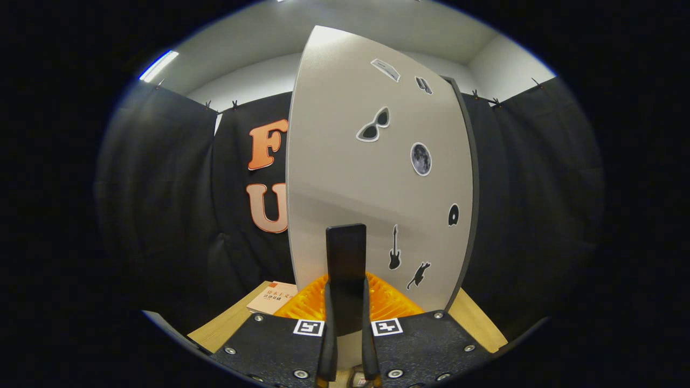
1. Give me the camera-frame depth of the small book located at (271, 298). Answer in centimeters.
54.6
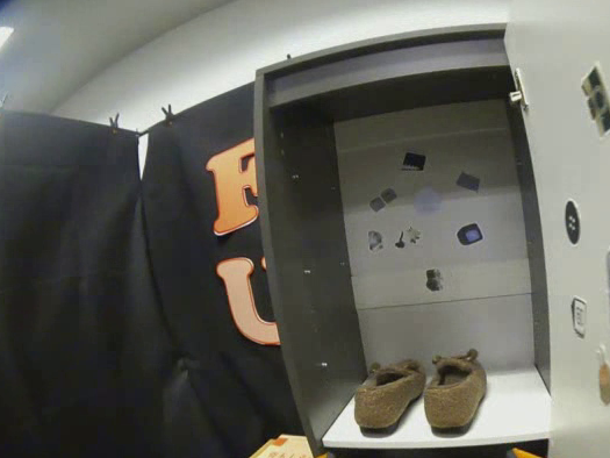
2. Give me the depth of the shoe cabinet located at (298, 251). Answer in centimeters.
57.4
